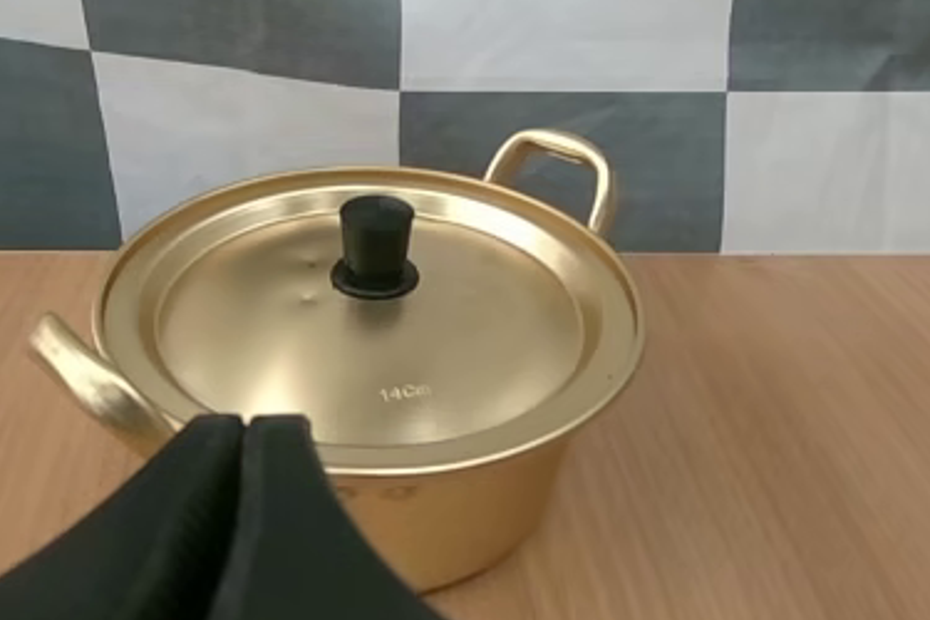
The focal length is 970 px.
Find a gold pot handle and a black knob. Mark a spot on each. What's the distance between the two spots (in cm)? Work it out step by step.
Gold pot handle: pixel (566, 147), depth ~ 36.1 cm
Black knob: pixel (378, 221), depth ~ 29.2 cm
Gap in the image plane ~ 7.7 cm
Depth gap = 36.1 - 29.2 = 6.9 cm
Straight-line distance = sqrt(gap in the image plane**2 + depth gap**2) = sqrt(7.7**2 + 6.9**2) = 10.3 cm
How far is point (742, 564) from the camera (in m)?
0.298
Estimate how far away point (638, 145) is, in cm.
45.9
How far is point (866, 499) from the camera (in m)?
0.322
